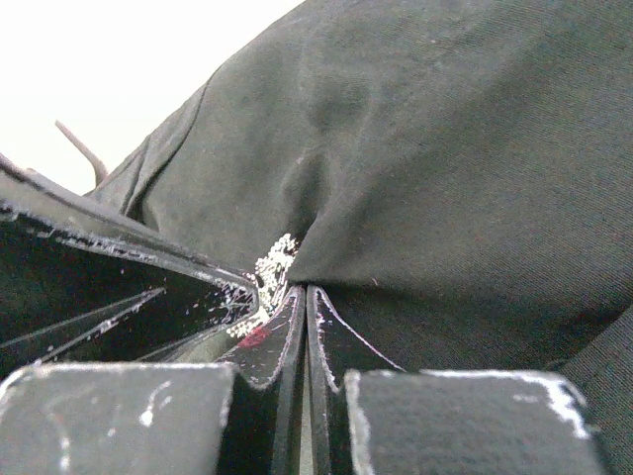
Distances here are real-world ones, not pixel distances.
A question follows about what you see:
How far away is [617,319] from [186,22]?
28.3 cm

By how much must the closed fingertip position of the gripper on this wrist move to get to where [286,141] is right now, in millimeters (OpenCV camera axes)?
(-8, -60, 5)

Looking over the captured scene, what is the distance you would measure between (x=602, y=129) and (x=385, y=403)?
0.096m

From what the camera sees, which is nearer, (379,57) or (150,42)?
(379,57)

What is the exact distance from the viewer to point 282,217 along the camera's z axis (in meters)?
0.152

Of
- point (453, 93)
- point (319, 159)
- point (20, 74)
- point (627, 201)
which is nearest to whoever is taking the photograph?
point (627, 201)

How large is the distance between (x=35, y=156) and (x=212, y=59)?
31.5cm

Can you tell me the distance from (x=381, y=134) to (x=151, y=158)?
123mm

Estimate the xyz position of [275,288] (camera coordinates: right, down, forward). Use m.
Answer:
(-0.015, 0.017, 0.142)

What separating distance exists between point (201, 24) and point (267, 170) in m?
0.149

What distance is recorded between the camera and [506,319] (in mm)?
104

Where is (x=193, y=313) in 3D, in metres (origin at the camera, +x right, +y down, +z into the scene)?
(-0.039, 0.023, 0.122)

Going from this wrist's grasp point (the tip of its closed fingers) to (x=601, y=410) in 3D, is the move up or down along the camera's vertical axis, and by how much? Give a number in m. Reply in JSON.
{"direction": "down", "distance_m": 0.020}

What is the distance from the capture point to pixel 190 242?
17.4 cm

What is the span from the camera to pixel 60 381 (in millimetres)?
33

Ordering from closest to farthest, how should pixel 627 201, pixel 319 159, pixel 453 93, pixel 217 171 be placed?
pixel 627 201, pixel 453 93, pixel 319 159, pixel 217 171

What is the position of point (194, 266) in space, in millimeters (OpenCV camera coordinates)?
(-37, 8, 116)

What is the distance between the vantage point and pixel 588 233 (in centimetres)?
9.4

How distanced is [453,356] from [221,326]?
7.4 cm

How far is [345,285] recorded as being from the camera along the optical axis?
0.128 m

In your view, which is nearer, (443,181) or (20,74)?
(443,181)

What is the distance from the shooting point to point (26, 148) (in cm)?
44.9

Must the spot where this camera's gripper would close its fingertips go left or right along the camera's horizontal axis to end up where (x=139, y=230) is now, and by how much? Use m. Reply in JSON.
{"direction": "left", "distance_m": 0.048}

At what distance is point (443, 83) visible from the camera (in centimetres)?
11.2

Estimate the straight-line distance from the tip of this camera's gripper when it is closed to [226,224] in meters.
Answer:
0.047

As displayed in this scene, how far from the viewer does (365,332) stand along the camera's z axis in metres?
0.130

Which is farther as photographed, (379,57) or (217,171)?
(217,171)
